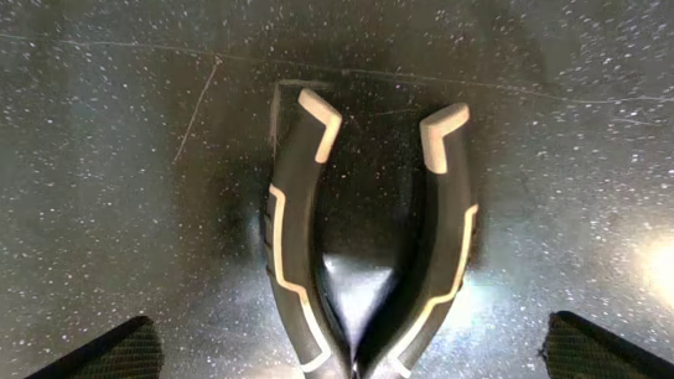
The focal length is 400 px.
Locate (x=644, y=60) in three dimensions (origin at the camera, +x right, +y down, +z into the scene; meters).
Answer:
(0.089, -0.037, 0.114)

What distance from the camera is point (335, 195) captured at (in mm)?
120

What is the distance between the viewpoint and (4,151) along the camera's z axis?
0.12 m

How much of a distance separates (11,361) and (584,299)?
190mm

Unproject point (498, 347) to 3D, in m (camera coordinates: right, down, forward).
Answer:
(0.055, 0.054, 0.135)

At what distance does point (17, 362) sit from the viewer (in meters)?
0.13

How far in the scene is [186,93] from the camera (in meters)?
0.11

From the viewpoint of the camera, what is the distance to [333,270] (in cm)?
12.6

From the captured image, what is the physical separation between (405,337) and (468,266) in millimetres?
32

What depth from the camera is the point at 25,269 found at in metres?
0.12

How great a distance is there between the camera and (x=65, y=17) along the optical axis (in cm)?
10.7

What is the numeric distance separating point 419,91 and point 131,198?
0.293 feet

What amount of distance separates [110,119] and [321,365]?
0.09m

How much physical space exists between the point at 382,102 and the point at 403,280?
2.16 inches

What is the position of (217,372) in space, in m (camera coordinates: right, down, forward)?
(-0.040, 0.061, 0.135)

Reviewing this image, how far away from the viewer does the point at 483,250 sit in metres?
0.13

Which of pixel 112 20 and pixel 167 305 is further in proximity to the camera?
pixel 167 305

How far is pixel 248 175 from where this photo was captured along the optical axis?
11.8 cm

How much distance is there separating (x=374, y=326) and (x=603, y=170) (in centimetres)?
8.7
